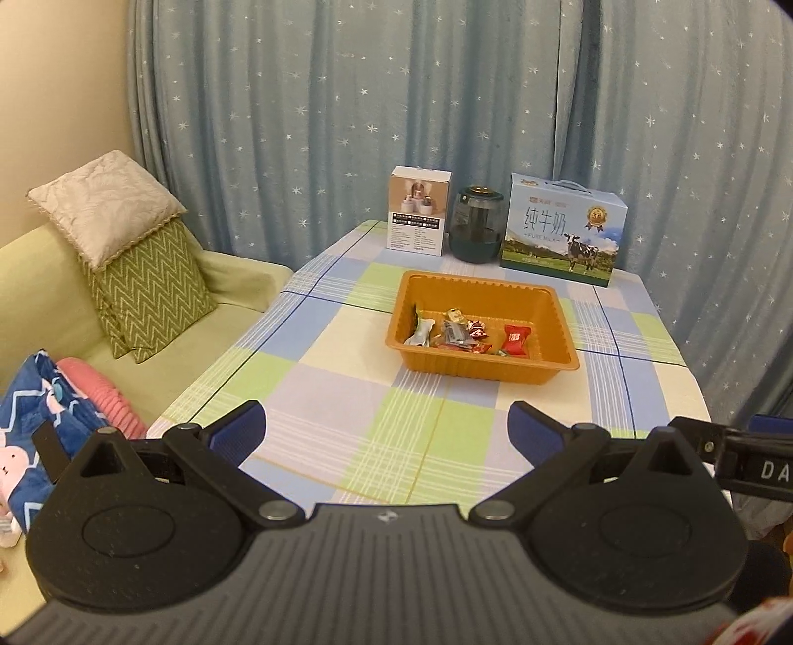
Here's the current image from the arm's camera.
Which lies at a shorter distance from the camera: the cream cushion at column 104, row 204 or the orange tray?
The nearer one is the orange tray.
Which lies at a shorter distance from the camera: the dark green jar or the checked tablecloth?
The nearer one is the checked tablecloth.
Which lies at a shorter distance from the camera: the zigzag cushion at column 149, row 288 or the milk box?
The nearer one is the milk box.
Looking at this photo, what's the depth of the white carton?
The white carton sits about 82.3 cm away.
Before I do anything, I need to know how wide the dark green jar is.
9.9 cm or so.
